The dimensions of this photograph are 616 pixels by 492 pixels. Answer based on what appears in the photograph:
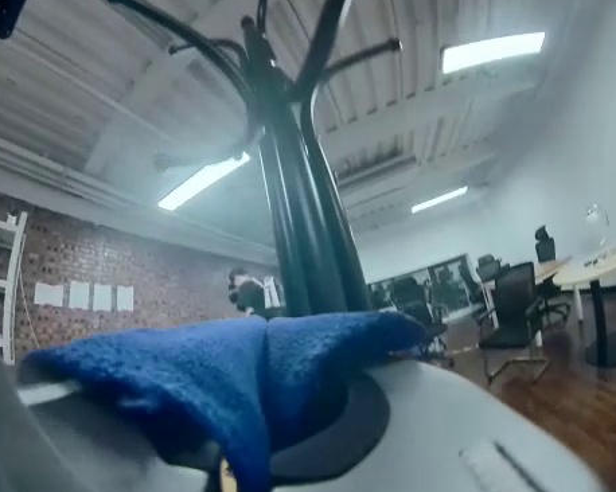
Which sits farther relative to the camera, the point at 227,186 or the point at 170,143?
the point at 227,186

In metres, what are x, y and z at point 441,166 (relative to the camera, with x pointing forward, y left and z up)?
(3.384, -2.534, 1.406)

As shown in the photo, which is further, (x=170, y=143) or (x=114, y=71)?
(x=170, y=143)

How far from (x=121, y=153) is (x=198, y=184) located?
1.096m

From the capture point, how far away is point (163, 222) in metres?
2.475

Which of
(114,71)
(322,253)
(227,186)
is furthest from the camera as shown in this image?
(227,186)

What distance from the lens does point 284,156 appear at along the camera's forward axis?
125 mm

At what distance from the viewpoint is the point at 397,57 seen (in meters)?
1.439

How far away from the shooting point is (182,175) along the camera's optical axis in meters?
2.195

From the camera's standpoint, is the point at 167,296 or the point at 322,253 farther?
the point at 167,296

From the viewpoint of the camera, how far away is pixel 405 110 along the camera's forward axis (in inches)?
78.06

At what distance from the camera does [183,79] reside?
3.777 feet

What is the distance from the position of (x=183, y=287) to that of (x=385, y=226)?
463.0cm

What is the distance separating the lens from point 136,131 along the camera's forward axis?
1.362m

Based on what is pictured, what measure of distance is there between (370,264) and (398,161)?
291.2cm

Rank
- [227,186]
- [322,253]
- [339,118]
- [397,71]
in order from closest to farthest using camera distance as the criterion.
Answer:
[322,253] → [397,71] → [339,118] → [227,186]

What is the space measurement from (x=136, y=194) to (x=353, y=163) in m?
3.277

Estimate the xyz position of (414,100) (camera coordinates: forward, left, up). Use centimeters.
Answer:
(194.1, -130.8, 162.5)

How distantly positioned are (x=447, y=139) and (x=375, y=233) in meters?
2.740

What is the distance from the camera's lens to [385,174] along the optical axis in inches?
114.11

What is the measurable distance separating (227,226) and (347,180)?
2591 mm

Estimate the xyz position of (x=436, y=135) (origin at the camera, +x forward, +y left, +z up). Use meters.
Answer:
(2.722, -2.059, 1.643)

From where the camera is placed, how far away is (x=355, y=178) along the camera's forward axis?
304.0 cm
